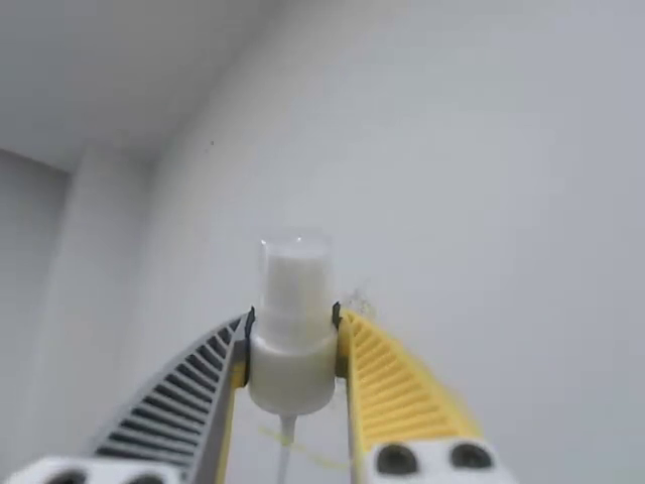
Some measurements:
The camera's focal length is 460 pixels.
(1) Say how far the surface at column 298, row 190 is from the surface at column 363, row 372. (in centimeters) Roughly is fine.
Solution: 36
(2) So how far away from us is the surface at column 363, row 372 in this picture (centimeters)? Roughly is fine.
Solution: 10
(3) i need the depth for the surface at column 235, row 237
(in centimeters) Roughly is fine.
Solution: 54
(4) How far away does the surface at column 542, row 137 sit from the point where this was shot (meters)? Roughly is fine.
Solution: 0.25
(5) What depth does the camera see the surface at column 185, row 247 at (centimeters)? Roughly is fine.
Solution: 67
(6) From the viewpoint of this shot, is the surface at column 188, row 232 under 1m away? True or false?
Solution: True.
